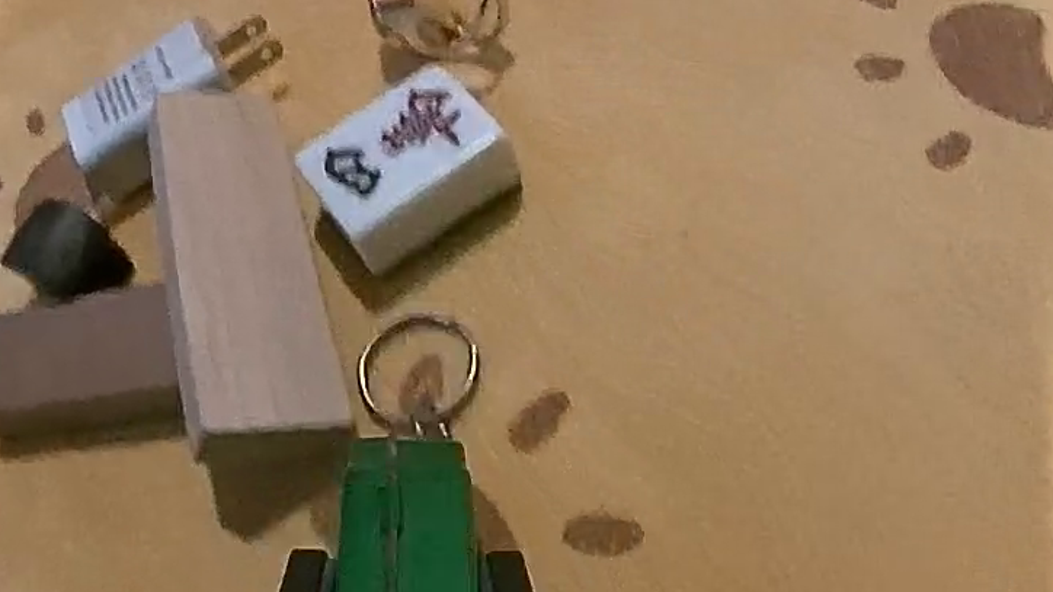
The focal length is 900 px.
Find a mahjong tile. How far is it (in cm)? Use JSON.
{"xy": [418, 166], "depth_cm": 18.0}
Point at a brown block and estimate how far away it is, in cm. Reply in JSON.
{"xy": [74, 367], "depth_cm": 18.8}
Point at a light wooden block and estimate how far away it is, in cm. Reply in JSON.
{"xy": [243, 266], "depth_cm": 18.2}
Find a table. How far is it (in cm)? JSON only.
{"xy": [847, 266], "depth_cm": 16.6}
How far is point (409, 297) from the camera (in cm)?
19.0
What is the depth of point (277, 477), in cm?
17.9
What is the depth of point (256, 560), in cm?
17.2
